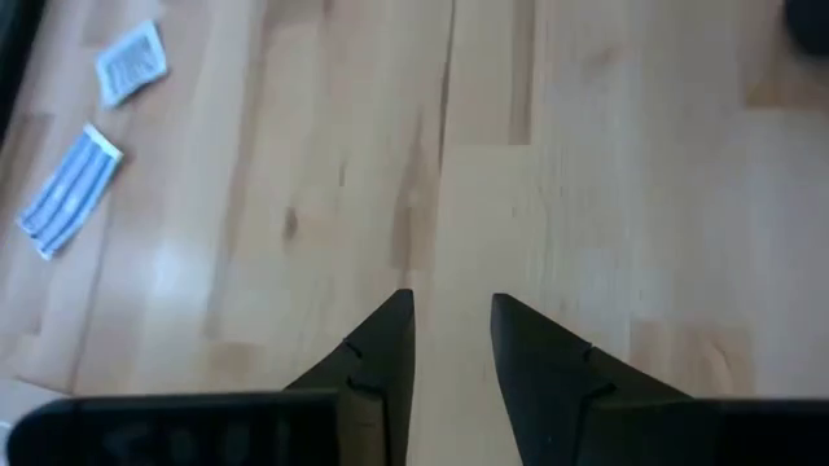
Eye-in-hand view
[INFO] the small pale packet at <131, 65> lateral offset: Left: 21.9 centimetres.
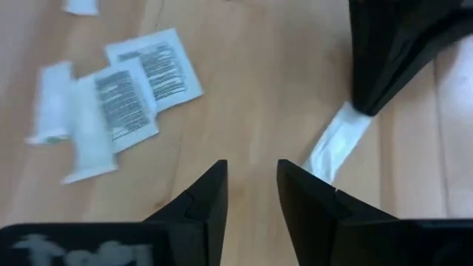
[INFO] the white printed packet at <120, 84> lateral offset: Left: 8.6 centimetres.
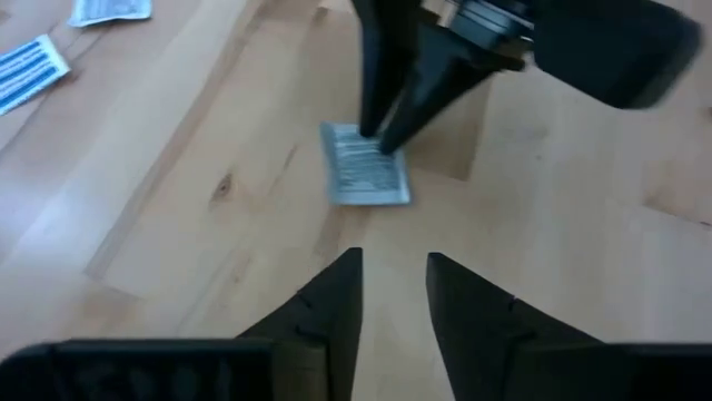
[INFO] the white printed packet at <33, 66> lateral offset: Left: 23.2 centimetres.
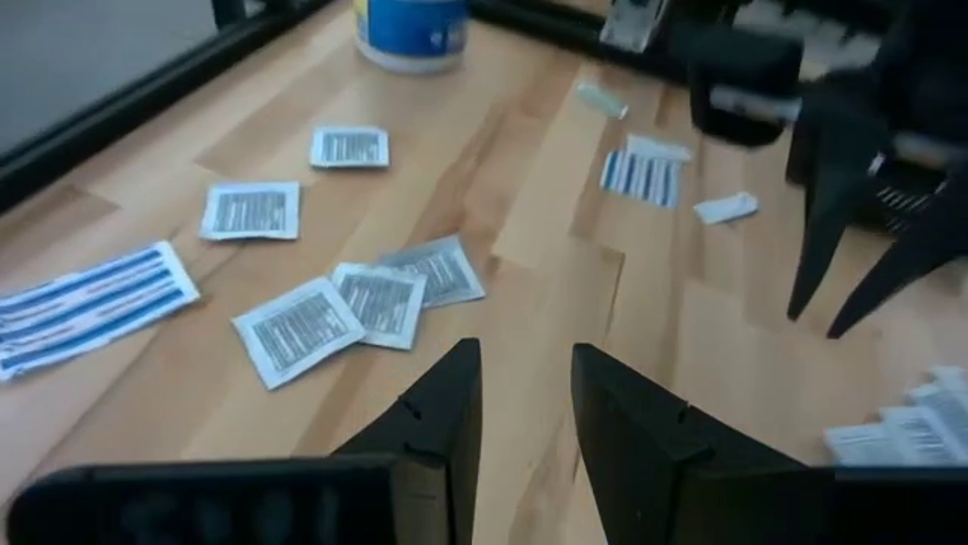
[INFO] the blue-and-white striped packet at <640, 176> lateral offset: Right: 11.5 centimetres.
